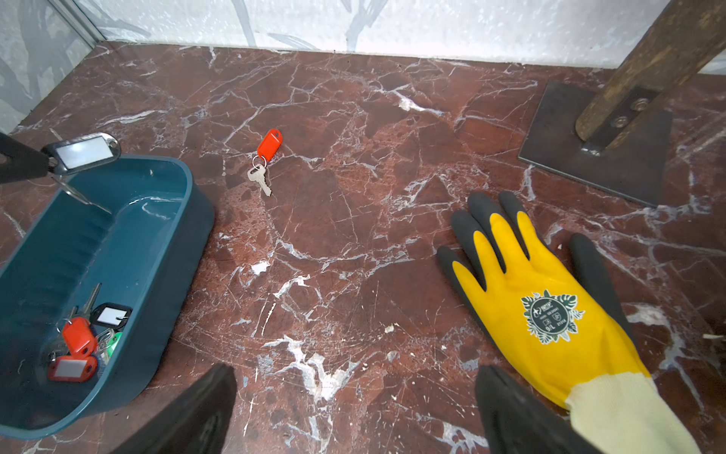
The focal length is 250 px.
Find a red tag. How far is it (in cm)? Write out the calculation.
Location: (270, 144)
Edges: (262, 157), (279, 131)
Size in the image = √((279 − 262)² + (157 − 131)²) = 31 px
True size ≈ 4.4 cm
Depth = focal length × true size ÷ size in the image = 250 × 4.4 ÷ 31 = 35.5 cm
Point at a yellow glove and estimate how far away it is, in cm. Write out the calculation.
Location: (560, 338)
Edges: (516, 369), (617, 300)
Size in the image = √((617 − 516)² + (369 − 300)²) = 122 px
True size ≈ 10.8 cm
Depth = focal length × true size ÷ size in the image = 250 × 10.8 ÷ 122 = 22.1 cm
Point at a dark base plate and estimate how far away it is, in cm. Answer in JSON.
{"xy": [626, 171], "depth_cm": 29.2}
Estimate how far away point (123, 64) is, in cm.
50.1
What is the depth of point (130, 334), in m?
0.212
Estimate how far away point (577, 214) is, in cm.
28.1
